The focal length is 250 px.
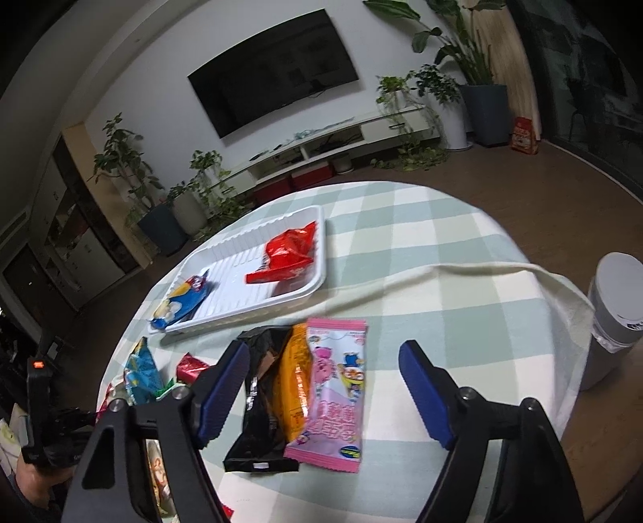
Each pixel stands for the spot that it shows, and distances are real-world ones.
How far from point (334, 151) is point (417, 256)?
1.832 meters

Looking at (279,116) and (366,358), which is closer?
(366,358)

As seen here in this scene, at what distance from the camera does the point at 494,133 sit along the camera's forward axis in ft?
4.549

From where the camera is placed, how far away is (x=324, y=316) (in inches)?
9.32

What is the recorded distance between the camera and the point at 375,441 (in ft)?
0.447

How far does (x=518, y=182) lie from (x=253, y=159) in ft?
6.728

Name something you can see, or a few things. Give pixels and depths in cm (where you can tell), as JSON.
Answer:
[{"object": "orange packet", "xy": [295, 386], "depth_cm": 17.6}, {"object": "black packet", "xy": [261, 406], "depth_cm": 15.3}, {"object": "grey bin", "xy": [615, 313]}, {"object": "table", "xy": [442, 257], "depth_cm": 23.5}, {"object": "tray", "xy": [309, 291], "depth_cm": 23.2}, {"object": "pink packet", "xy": [336, 394], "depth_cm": 15.4}]

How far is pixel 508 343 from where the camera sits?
14.2cm

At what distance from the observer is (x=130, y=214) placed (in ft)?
6.914

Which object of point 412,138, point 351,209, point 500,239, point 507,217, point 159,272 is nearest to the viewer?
point 500,239

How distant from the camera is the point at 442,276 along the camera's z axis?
0.693 ft

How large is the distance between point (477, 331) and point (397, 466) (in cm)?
11.6

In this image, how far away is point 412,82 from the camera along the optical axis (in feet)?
4.718

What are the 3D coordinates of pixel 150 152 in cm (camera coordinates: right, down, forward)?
(-182.5, -133.7, 188.9)

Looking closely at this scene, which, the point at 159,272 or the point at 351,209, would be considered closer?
the point at 351,209

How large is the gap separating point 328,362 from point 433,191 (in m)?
0.307

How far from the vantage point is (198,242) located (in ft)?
7.042

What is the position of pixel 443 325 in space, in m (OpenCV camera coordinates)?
(0.098, 0.037, 0.179)
